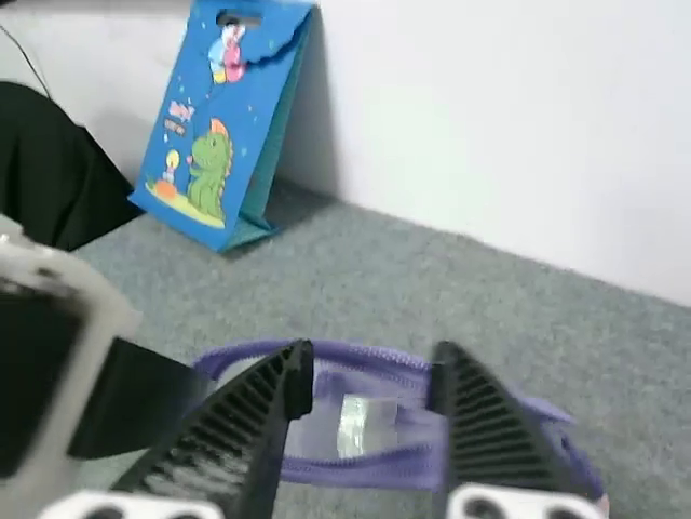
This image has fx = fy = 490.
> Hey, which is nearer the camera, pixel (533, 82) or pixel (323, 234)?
pixel (533, 82)
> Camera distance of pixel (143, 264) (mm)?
519
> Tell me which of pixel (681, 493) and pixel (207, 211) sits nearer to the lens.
pixel (681, 493)
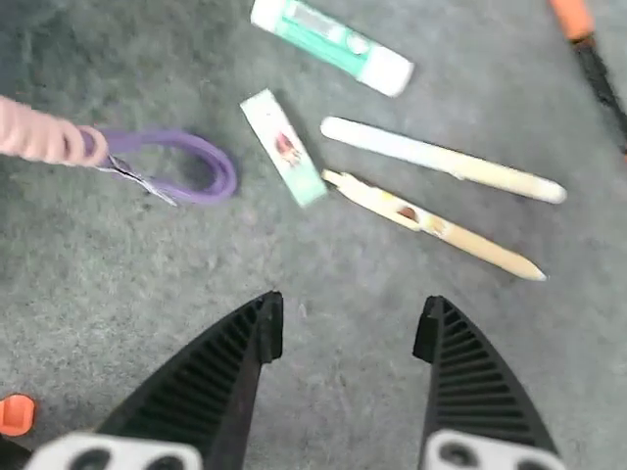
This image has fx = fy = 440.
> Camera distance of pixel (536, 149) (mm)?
256
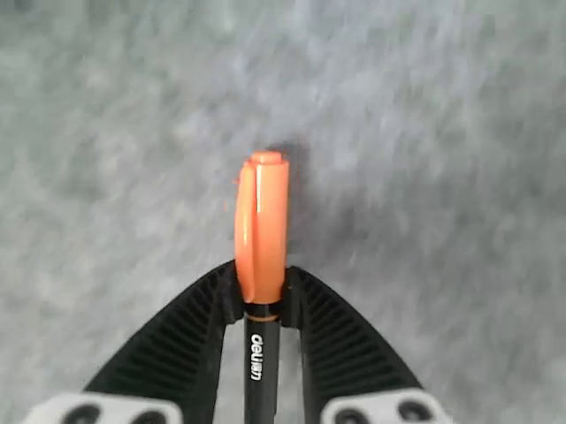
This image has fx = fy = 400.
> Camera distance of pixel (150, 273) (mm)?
137
